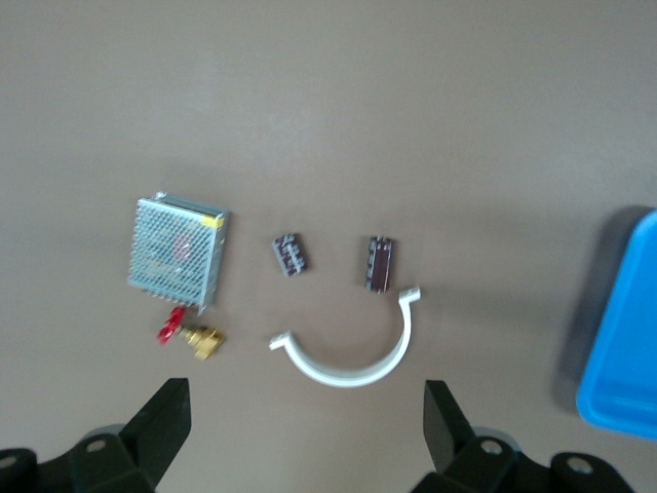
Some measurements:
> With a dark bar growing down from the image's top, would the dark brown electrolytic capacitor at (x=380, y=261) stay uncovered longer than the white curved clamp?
No
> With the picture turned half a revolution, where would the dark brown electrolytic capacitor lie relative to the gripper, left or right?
Left
